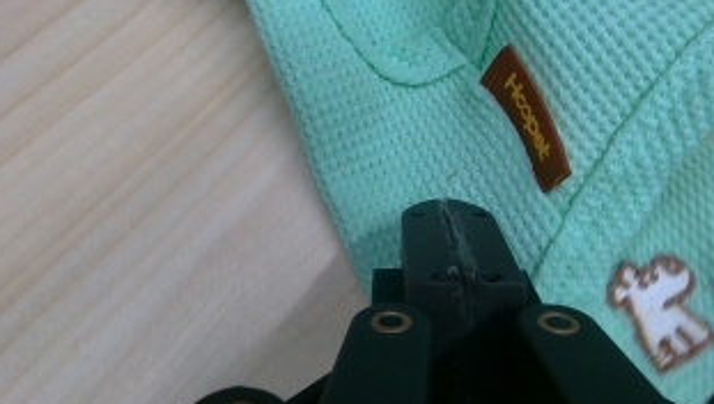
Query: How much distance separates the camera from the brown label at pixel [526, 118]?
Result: 115 mm.
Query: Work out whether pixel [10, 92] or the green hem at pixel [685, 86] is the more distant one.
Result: Pixel [10, 92].
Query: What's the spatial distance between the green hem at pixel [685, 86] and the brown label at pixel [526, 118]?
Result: 33 mm.
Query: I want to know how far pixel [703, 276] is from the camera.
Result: 110 mm.
